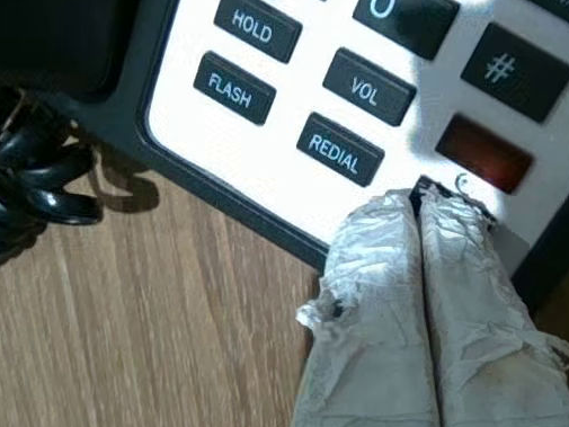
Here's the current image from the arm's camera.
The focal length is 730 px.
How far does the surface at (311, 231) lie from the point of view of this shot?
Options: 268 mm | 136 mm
136 mm
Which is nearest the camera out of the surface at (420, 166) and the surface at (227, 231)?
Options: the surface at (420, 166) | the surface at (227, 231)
the surface at (420, 166)
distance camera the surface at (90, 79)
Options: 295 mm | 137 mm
137 mm
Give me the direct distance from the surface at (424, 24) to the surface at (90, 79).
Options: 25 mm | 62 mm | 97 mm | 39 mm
62 mm
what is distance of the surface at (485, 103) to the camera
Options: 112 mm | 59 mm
112 mm
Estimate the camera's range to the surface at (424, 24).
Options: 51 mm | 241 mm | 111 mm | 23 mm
111 mm
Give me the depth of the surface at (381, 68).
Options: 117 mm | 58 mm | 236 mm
117 mm
